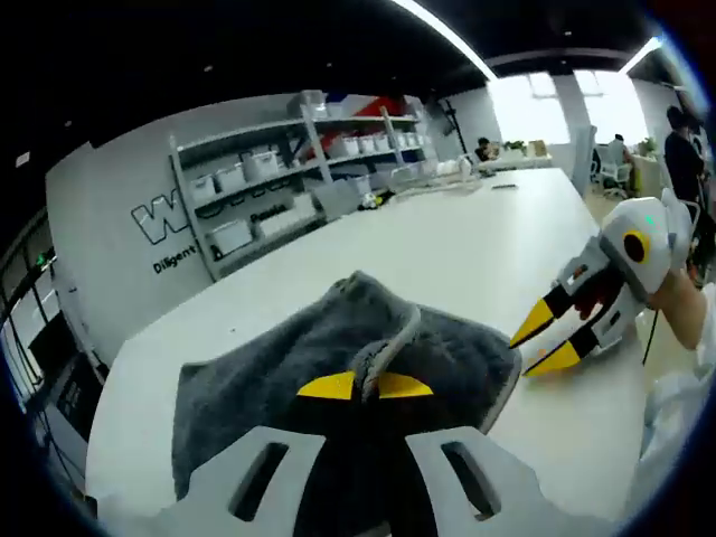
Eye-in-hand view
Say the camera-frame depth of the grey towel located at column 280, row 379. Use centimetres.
23.0 cm.
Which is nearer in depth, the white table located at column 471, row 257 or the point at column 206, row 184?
The white table located at column 471, row 257.
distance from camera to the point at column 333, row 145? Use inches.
117.4 in.
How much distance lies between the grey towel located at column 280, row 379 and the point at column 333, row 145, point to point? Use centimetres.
331.7 cm.
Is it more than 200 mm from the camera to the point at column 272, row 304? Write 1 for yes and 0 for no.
1
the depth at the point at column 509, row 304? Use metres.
0.254 m.
